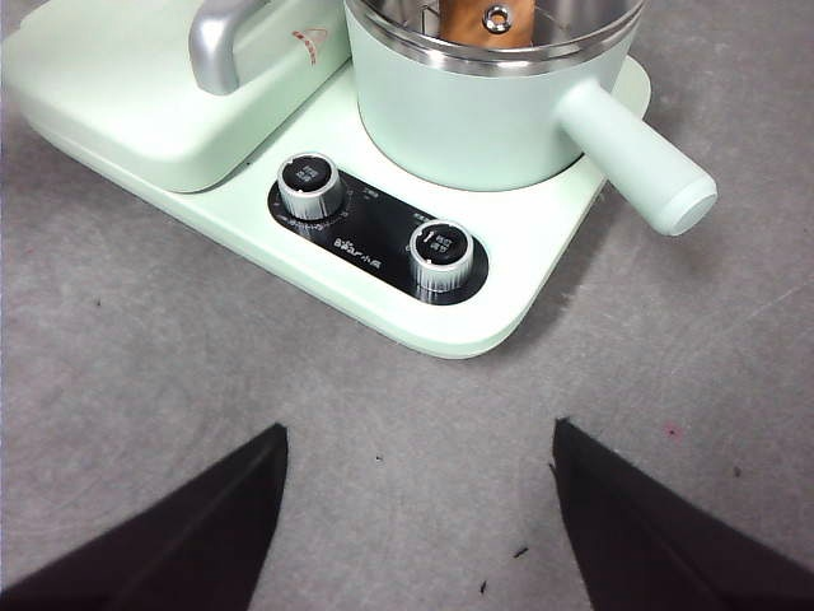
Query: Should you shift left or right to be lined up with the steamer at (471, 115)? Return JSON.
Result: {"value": "right"}
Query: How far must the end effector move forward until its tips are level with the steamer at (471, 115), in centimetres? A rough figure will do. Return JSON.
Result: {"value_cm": 20}
